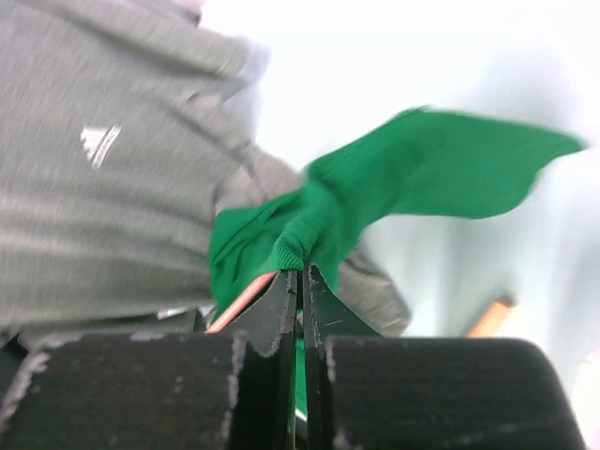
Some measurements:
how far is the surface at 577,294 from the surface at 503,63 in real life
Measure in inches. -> 8.7 in.
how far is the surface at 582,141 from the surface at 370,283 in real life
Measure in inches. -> 9.3 in.
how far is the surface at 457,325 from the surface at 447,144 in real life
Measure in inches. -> 7.4 in.
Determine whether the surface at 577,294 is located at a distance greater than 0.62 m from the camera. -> No.
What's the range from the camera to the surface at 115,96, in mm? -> 456 mm.
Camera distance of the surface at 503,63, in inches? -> 13.7 in.
